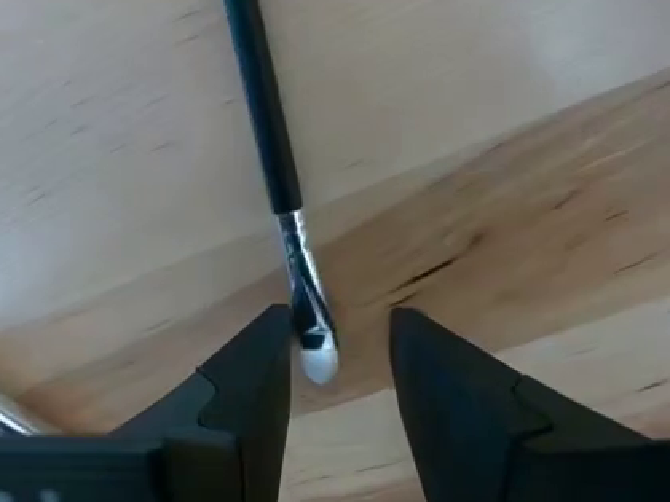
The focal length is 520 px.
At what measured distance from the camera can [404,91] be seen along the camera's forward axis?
0.293ft

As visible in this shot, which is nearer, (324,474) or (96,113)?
(96,113)

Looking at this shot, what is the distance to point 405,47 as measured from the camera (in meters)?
0.087

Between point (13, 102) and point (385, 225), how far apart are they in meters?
0.072

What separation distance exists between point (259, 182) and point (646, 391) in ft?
0.297

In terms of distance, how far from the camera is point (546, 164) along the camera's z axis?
94mm

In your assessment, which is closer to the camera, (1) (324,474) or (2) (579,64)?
(2) (579,64)

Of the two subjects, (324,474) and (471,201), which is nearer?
(471,201)

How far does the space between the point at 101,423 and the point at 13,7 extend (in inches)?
3.43

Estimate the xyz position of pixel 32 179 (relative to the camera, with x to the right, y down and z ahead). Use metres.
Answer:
(-0.058, -0.014, 0.095)

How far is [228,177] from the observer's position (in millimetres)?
95

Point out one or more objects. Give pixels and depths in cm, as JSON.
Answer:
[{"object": "makeup brush", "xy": [268, 144], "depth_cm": 9.0}]

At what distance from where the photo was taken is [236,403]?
0.210ft

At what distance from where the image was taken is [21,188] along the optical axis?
96 mm

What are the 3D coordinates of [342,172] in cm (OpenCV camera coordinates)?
(0.1, -1.4, 9.4)

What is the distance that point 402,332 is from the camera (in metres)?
0.099

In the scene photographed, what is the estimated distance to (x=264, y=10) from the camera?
85mm

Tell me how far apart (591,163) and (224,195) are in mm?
66
